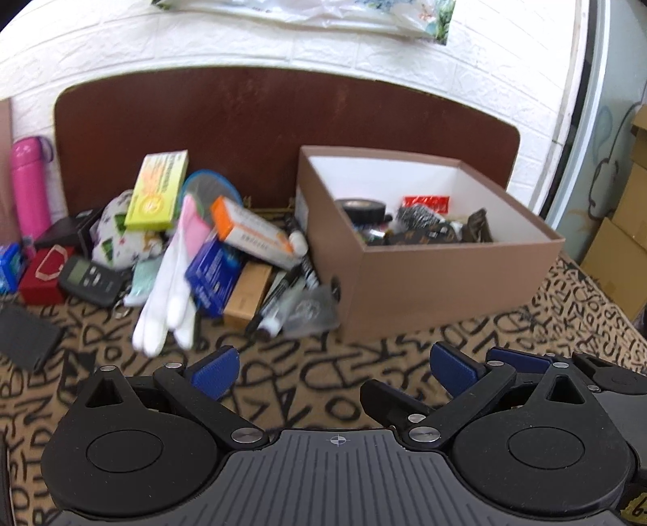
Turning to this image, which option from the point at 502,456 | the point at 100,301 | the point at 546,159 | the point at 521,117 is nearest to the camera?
the point at 502,456

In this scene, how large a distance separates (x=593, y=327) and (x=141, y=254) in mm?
682

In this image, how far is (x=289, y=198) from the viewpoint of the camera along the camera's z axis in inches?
18.21

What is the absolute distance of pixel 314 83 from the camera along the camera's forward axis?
1.198 ft

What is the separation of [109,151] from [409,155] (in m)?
0.474

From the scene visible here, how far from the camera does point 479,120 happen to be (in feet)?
1.527

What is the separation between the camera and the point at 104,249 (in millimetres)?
292

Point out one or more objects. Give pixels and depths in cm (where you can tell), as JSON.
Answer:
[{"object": "red packet", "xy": [427, 202]}, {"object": "brown box", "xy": [424, 283], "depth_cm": 26.6}, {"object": "counter", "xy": [310, 396], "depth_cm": 24.0}, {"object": "black tape roll", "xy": [362, 208], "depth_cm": 37.7}]

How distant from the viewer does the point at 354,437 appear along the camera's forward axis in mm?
60

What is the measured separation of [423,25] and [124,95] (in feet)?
1.441

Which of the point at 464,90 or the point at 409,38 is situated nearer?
the point at 409,38

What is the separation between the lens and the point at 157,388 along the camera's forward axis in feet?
0.262

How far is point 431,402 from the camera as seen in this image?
0.819 feet

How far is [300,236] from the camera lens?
0.381 meters

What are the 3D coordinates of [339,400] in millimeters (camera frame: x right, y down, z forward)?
(3, 106, 242)

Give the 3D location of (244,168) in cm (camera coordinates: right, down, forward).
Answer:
(-13.4, -15.7, 41.2)

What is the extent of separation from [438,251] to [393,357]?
11.6 cm

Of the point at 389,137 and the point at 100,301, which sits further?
the point at 389,137
